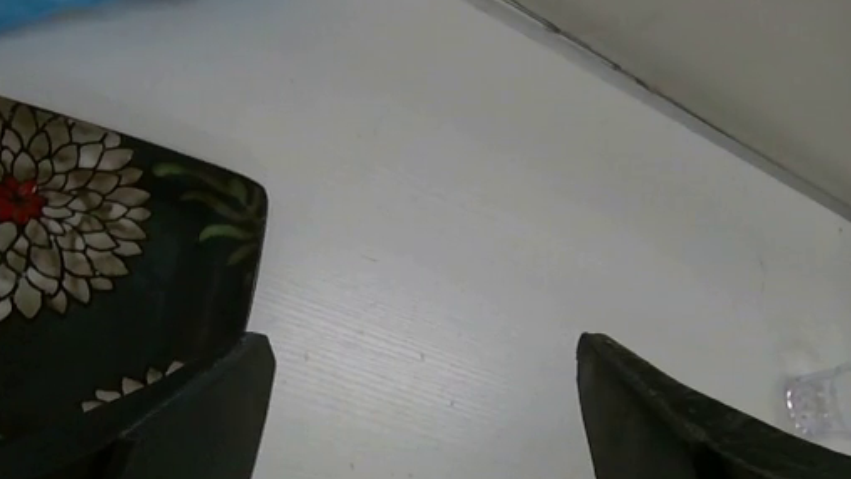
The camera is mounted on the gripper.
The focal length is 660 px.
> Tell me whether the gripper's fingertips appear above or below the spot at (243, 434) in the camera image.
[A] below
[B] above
[B] above
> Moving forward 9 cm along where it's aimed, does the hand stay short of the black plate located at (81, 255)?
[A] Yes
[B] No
[A] Yes
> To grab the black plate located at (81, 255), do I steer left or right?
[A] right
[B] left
[B] left
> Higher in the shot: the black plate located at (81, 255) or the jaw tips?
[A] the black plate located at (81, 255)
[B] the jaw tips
[A] the black plate located at (81, 255)
